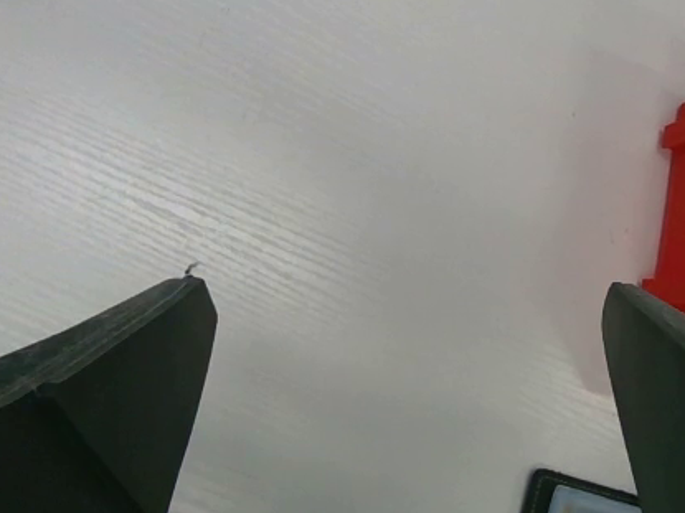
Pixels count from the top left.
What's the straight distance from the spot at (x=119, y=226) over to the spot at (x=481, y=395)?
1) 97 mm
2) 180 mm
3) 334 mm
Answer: 2
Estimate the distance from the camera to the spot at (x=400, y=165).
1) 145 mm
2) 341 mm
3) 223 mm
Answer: 2
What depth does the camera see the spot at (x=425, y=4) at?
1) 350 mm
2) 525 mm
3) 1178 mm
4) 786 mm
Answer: 1
